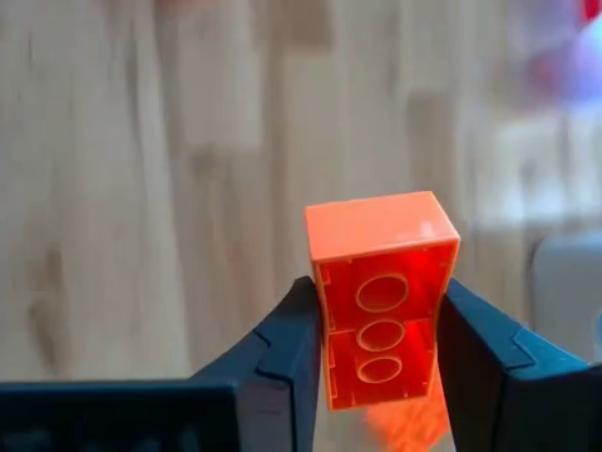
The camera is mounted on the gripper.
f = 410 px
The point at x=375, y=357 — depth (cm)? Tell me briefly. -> I'd say 9.9 cm.
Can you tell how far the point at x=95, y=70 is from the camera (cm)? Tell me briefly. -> Estimated at 17.5 cm.
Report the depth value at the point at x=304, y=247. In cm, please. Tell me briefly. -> Depth: 21.1 cm.
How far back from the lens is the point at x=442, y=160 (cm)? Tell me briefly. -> Estimated at 24.4 cm.
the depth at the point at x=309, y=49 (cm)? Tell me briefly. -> That's 21.0 cm.
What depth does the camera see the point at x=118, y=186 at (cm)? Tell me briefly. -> I'd estimate 17.9 cm.
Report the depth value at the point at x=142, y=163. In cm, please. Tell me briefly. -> I'd say 18.2 cm.
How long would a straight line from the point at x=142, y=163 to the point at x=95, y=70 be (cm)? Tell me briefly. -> Best guess: 4.1 cm.
